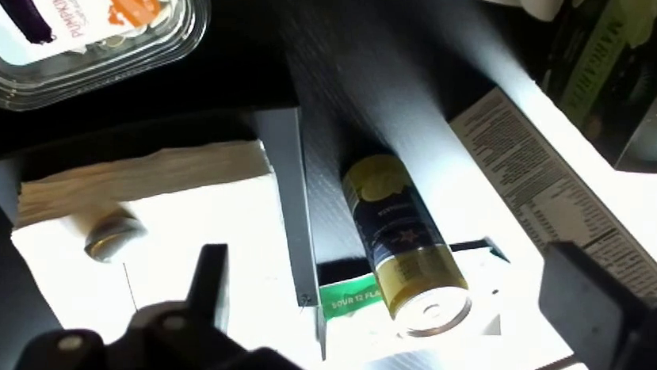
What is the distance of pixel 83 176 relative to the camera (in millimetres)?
374

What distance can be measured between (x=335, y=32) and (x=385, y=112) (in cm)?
8.1

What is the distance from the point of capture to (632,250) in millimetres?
334

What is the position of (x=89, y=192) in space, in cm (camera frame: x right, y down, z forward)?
(-15.2, 0.5, 35.8)

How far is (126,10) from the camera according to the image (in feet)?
0.954

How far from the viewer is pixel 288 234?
451mm

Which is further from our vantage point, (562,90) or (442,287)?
(562,90)

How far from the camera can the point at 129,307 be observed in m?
0.394

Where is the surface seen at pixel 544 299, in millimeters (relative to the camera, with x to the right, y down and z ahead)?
(59, 32, 166)

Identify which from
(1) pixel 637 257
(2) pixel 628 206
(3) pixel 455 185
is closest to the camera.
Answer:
(1) pixel 637 257

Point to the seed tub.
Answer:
(108, 72)

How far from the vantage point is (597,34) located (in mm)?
397

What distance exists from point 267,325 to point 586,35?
301mm

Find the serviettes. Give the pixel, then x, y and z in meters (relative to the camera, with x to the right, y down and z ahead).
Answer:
(227, 221), at (-0.065, 0.023, 0.367)

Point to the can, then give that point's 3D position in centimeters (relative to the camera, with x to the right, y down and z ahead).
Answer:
(402, 221), at (5.1, 2.6, 41.7)

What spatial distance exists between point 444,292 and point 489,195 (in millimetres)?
186

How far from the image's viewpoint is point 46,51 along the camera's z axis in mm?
294

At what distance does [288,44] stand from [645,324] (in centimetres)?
31.6

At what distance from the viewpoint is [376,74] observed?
42.9 cm

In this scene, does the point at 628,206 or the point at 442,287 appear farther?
the point at 628,206
